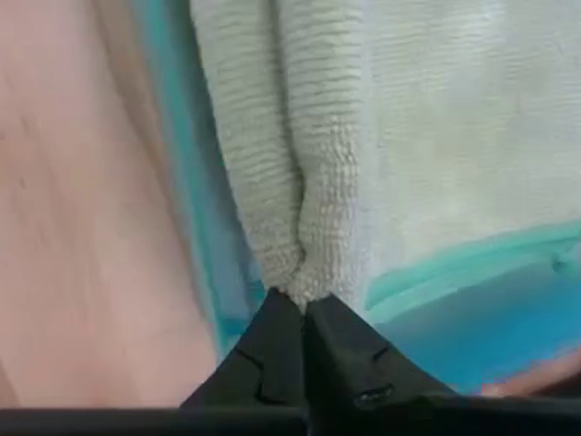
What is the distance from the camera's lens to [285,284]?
10.9 centimetres

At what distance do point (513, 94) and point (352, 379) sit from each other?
15.6cm

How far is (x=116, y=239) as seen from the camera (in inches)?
6.95

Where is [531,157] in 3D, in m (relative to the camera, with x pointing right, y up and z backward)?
(0.092, 0.023, -0.198)

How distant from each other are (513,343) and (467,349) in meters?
0.02

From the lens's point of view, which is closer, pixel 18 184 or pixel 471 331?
pixel 18 184

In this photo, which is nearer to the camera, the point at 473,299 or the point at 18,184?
the point at 18,184

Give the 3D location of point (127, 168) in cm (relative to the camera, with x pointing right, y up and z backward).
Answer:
(-5.9, 1.8, -17.3)

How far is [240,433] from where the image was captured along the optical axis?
1.37 inches

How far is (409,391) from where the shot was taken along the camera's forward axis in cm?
6.4

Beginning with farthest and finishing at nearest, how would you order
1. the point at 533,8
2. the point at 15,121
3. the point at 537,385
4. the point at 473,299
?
the point at 537,385 → the point at 473,299 → the point at 533,8 → the point at 15,121

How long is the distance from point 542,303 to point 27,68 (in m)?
0.22

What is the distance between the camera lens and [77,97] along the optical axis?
16.1 cm

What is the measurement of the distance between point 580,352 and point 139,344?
219 mm

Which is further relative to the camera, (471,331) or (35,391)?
(471,331)

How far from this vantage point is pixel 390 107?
168 millimetres

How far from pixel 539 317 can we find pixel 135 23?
196 millimetres

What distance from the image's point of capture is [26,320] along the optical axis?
169 mm

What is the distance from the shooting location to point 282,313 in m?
0.09

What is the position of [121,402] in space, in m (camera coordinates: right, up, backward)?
(-0.068, -0.074, -0.190)

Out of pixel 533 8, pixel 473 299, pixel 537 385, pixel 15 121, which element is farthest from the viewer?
pixel 537 385

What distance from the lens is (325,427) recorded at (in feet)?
0.26

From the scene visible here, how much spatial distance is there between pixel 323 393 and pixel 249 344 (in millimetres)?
14
